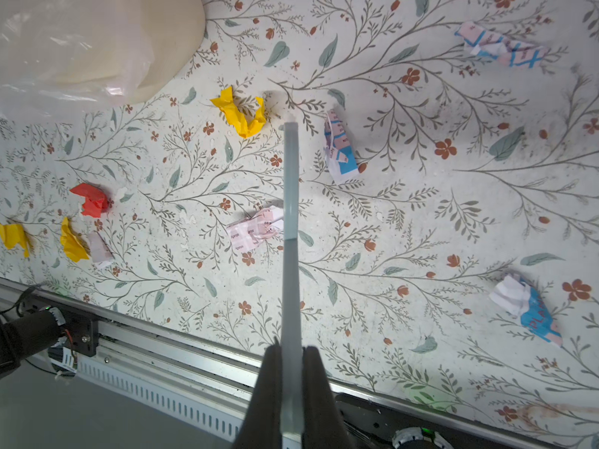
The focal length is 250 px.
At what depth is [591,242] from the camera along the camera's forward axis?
0.223 m

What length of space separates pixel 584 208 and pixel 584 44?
128 millimetres

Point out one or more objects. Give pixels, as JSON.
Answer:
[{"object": "small pale brush", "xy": [291, 195]}]

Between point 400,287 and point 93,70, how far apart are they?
13.83 inches

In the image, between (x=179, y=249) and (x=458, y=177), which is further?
(x=179, y=249)

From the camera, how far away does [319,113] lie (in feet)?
0.926

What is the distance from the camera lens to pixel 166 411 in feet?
1.306

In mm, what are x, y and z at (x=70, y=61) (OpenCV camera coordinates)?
(-173, -116, 183)

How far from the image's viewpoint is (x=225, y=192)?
1.080 feet

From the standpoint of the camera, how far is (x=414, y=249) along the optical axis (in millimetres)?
267

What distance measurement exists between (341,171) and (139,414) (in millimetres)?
493

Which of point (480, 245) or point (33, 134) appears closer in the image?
point (480, 245)

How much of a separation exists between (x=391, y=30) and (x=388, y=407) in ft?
1.246

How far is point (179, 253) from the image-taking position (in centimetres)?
36.1

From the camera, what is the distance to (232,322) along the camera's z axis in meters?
0.345

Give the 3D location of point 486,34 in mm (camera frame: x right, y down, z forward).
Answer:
(169, -162, 228)

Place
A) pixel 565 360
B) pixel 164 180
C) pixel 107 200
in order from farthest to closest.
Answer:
pixel 107 200 → pixel 164 180 → pixel 565 360

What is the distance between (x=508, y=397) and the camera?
25.5 centimetres
